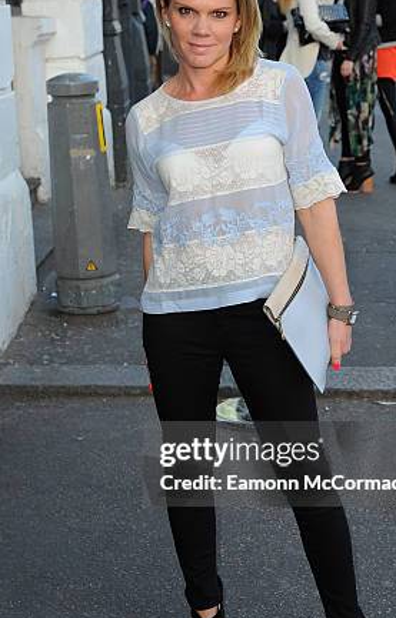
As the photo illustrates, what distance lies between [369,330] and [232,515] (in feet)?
6.94

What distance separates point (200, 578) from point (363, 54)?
22.0 feet

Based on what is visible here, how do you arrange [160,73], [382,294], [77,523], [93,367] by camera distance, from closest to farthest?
[77,523] < [93,367] < [382,294] < [160,73]

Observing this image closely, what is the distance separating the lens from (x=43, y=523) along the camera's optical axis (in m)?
3.88

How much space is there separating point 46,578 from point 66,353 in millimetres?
2038

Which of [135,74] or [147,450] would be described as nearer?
[147,450]

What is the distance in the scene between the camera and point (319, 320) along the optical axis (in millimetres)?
2686

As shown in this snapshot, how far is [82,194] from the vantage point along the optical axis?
594 cm

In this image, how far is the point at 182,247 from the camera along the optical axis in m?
2.64

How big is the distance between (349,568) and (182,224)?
3.03 feet

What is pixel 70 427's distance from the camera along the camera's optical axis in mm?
4692

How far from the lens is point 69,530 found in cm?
382

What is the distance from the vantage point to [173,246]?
2.65 metres

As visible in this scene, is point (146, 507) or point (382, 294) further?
point (382, 294)

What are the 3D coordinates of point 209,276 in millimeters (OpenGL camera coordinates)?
(27, 76, -2622)

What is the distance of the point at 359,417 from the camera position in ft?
15.6

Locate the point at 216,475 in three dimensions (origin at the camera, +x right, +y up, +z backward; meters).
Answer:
(0.07, -0.63, -4.28)

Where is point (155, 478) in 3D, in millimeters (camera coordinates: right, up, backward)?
(-160, -634, -4214)

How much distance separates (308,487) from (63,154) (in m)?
3.61

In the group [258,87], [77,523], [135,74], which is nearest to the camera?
[258,87]

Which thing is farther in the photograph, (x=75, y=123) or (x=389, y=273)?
(x=389, y=273)

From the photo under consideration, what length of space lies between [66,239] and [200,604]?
11.0ft

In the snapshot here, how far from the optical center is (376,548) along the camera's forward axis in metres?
3.65
